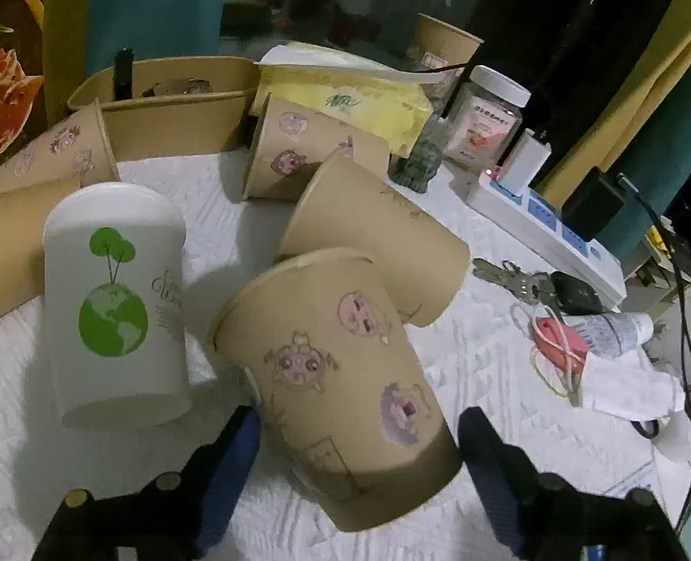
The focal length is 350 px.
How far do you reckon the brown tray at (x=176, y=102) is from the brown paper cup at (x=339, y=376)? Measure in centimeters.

22.4 cm

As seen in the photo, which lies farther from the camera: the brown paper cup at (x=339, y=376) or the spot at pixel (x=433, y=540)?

the spot at pixel (x=433, y=540)

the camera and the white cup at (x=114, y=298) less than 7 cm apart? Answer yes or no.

no

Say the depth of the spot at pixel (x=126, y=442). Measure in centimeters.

11.1 cm

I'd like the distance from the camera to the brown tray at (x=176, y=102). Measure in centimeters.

20.2 cm

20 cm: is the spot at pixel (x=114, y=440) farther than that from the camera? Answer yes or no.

no

